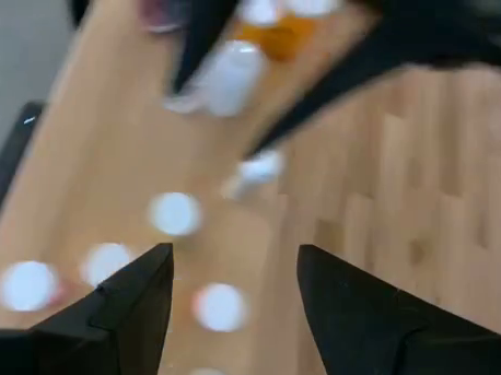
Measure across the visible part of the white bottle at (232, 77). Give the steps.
True size ≈ 6.4 cm
Endpoints: (215, 114), (249, 42)
Size in pixels = √((249 − 215)² + (114 − 42)²) = 80 px
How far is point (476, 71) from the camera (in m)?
0.588
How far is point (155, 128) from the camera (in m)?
0.290
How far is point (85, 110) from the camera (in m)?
0.284
